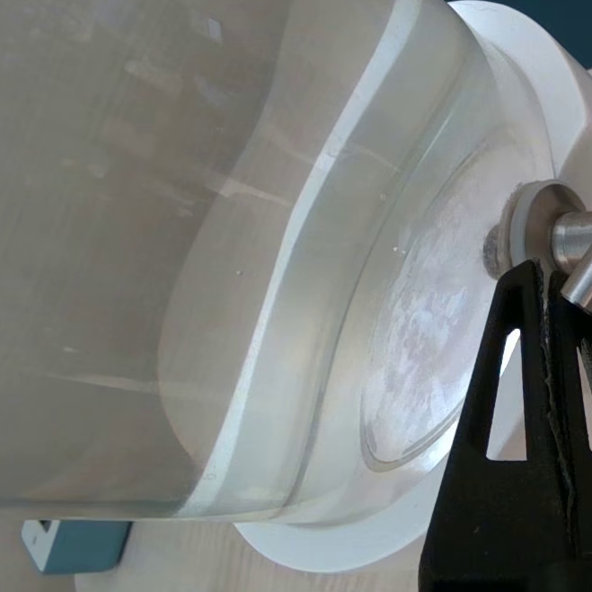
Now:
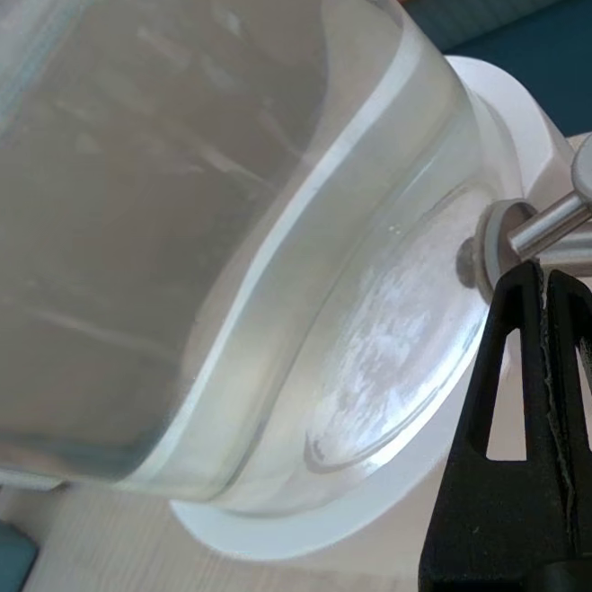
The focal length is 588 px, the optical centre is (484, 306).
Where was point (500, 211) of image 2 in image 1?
[530, 195]
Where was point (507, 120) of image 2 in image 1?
[532, 77]
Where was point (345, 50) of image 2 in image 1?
[324, 29]
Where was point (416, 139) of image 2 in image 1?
[423, 120]
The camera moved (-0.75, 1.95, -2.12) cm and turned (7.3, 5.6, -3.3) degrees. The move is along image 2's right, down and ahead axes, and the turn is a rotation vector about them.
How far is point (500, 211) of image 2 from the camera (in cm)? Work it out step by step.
Same point in image 1: (530, 195)
Lens distortion: small
Corrected for the turn = (530, 195) rotated by (-7.3, -5.6, 3.3) degrees = (476, 273)
Parallax in y = 273 - 211 = 62 px
Pixels from centre = 273 - 306 = -33 px
Depth = (focal length * move down - pixels from centre * move ahead) / parallax = (588 * 1.95 - (-33) * (-2.12)) / 62 = (1146.6 - 69.96) / 62 = 1076.64 / 62 = 17.4 cm
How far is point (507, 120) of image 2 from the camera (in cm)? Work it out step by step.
Same point in image 1: (532, 77)
Lens distortion: small
Corrected for the turn = (532, 77) rotated by (-7.3, -5.6, 3.3) degrees = (484, 162)
Parallax in y = 162 - 120 = 42 px
Pixels from centre = 162 - 306 = -144 px
Depth = (focal length * move down - pixels from centre * move ahead) / parallax = (588 * 1.95 - (-144) * (-2.12)) / 42 = (1146.6 - 305.28) / 42 = 841.32 / 42 = 20.0 cm
